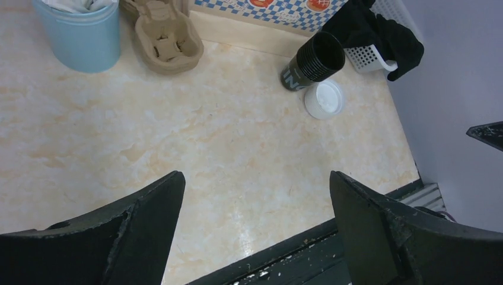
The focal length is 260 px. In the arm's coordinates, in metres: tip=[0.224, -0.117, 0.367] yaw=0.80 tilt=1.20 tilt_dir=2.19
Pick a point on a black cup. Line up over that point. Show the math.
Black cup: pixel (318, 60)
Spot straight below the gripper: (169, 204)
Offset right in the picture ≈ 0.237 m
Offset up in the picture ≈ 0.275 m
Picture right, in the arm's axes = (cos(yaw), sin(yaw)) = (cos(0.80), sin(0.80)) = (0.697, 0.717)
Picture up, in the arm's axes = (-sin(yaw), cos(yaw)) = (-0.717, 0.697)
Move = offset right × picture right + offset up × picture up = 0.237 × (0.697, 0.717) + 0.275 × (-0.717, 0.697) = (-0.032, 0.362) m
Target = tip + move = (0.224, -0.117) + (-0.032, 0.362) = (0.192, 0.245) m
Length of the move = √((-0.032)² + 0.362²) = 0.363 m
Lined up before the move (within 0.02 m)? 0.363 ≥ 0.02, so no
